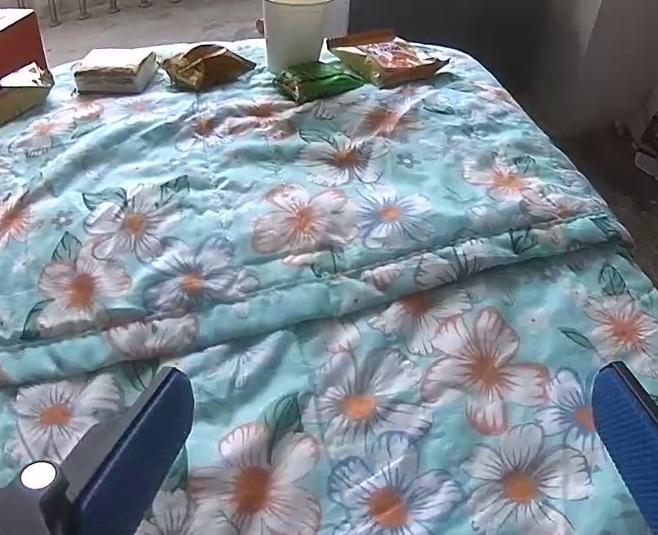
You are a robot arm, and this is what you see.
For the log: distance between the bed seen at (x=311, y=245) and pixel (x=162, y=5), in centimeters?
~216.8 centimeters.
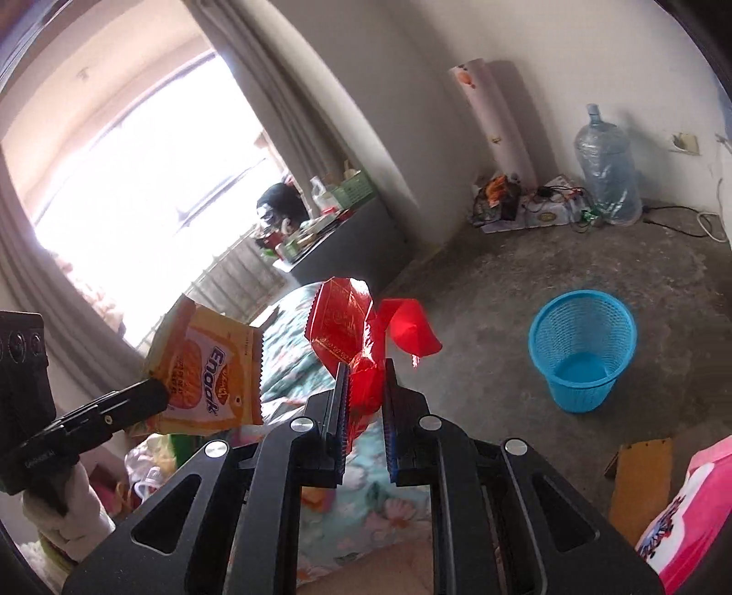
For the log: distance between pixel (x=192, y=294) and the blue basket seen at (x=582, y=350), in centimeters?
~268.7 centimeters.
